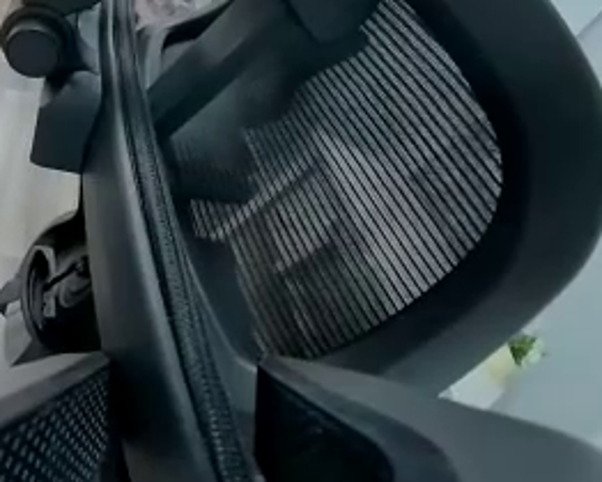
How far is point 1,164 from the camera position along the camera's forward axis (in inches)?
33.77

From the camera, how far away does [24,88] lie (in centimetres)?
104.1

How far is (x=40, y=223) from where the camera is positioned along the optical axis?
0.894 m

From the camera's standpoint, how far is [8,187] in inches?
33.51
